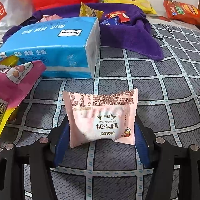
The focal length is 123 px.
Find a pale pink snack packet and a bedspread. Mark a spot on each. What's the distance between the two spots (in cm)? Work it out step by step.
Pale pink snack packet: pixel (101, 119), depth ~ 9.9 cm
Bedspread: pixel (179, 89), depth ~ 13.8 cm
Difference in the image plane ~ 10.4 cm
Depth difference = 13.8 - 9.9 = 3.9 cm
Total distance = sqrt(difference in the image plane**2 + depth difference**2) = sqrt(10.4**2 + 3.9**2) = 11.1 cm
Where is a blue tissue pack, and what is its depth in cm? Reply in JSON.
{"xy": [52, 49], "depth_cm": 12.3}
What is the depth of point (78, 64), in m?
0.136
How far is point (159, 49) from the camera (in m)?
0.183
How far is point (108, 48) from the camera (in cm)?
20.2
